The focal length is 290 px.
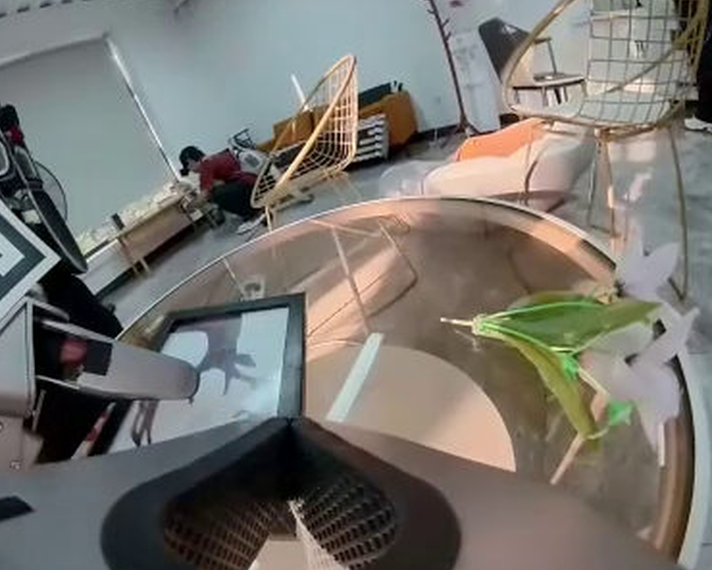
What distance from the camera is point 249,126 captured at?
10.622 ft

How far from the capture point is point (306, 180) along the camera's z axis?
0.724 meters

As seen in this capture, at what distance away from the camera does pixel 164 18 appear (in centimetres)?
225.3

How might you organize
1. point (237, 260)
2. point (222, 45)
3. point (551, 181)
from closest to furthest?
point (237, 260)
point (551, 181)
point (222, 45)

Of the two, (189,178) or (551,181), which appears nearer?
(551,181)

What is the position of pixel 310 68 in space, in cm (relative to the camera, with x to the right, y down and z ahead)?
(-38.7, -230.4, 263.5)

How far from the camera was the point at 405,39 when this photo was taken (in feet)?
7.305

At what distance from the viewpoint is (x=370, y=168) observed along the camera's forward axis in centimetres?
250.3

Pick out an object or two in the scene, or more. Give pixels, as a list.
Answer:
- artificial flower [593,345]

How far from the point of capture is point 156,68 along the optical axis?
7.721ft

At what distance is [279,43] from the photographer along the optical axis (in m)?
2.514

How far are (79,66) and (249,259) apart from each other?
11.735 feet

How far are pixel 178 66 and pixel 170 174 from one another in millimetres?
1397

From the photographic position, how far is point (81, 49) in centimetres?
163.7

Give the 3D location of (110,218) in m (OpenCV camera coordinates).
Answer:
(-2.485, -0.686, 2.273)

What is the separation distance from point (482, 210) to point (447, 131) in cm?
279.3

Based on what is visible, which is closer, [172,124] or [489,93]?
[489,93]

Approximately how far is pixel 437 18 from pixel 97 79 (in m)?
3.323
